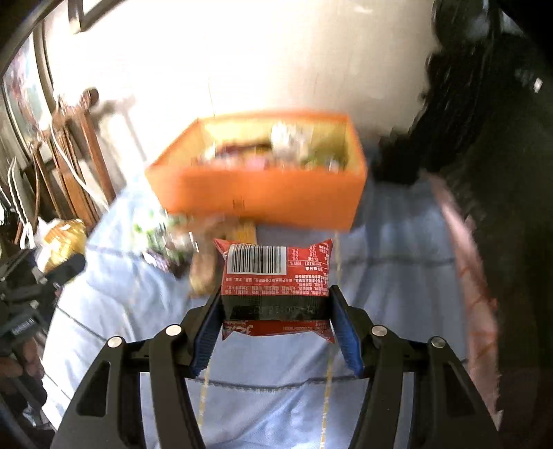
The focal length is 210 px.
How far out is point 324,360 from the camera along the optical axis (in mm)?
224

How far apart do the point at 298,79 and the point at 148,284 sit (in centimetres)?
47.3

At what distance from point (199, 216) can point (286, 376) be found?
28.9 cm

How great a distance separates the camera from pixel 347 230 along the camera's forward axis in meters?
0.332

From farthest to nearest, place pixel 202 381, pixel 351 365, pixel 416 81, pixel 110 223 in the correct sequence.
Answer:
pixel 110 223, pixel 416 81, pixel 202 381, pixel 351 365

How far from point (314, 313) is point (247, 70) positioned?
1.497 feet

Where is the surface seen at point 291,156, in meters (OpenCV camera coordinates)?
(0.025, -0.147, 0.378)

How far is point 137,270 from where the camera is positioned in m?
0.315

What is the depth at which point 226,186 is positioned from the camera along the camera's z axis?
0.292 metres

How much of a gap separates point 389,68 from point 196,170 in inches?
16.03

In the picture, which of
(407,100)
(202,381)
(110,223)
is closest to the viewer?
(202,381)

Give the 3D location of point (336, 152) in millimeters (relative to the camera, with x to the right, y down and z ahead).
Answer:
(129, -182, 433)

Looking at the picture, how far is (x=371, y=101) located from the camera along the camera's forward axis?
0.352m

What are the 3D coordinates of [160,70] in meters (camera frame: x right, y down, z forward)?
(-0.279, -0.392, 0.334)

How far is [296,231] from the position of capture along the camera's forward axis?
340 millimetres

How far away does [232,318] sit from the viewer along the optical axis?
10.2cm

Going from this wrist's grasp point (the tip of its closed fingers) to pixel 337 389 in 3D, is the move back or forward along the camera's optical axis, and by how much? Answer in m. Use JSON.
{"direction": "forward", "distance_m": 0.070}

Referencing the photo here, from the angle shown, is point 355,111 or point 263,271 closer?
point 263,271

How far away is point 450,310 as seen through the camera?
23.1cm

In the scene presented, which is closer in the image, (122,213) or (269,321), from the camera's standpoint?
(269,321)

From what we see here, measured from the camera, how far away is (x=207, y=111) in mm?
431

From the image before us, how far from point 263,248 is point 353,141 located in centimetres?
28.6

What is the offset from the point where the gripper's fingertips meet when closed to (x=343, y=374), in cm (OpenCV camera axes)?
(7.9, 13.2, 8.1)

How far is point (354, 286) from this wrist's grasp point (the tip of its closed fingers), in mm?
185

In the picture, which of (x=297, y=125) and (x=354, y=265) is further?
(x=297, y=125)

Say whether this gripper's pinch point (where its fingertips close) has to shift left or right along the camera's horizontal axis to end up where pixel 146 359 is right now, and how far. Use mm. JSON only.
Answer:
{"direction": "left", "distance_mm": 52}

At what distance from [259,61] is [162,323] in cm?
50.0
